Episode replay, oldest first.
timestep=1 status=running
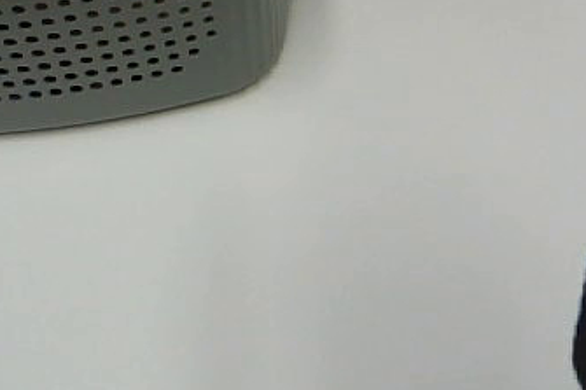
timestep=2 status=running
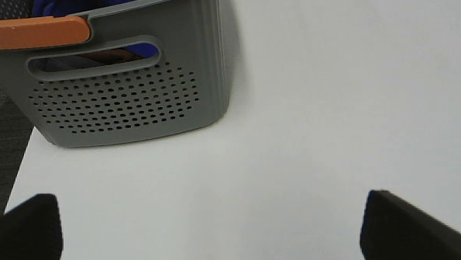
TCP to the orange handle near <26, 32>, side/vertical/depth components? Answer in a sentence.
Move the gripper 14.5 cm left, 2.8 cm up and 21.4 cm forward.
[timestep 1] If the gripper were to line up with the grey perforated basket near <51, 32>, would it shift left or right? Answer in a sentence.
It's left for the grey perforated basket near <51, 32>.
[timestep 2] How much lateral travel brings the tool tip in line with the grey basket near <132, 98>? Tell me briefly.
7.8 cm left, approximately.
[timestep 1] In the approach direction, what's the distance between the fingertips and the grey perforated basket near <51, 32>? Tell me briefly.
Close to 27.6 cm.
